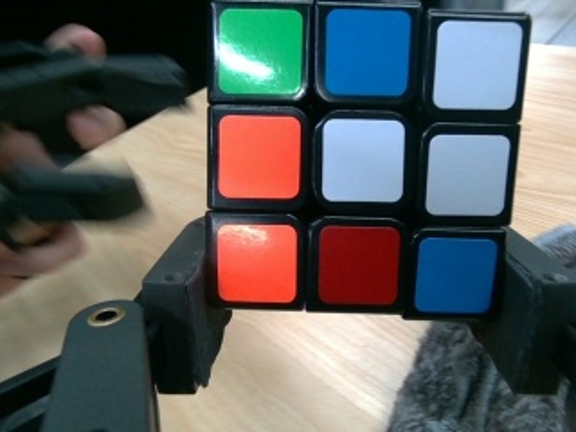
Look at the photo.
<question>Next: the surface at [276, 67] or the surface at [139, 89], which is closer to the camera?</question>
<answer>Pretty sure it's the surface at [276, 67].</answer>
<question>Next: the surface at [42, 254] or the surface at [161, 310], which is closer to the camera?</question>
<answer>Pretty sure it's the surface at [161, 310].</answer>
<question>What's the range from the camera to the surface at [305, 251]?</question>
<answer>That's 7.8 centimetres.</answer>
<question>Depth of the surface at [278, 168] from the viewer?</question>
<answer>That's 7.6 centimetres.</answer>
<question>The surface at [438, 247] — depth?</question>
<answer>The surface at [438, 247] sits about 7.6 centimetres away.</answer>
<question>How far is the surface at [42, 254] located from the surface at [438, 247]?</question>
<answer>21.3 centimetres</answer>
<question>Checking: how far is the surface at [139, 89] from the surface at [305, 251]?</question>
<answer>Approximately 14.9 centimetres.</answer>
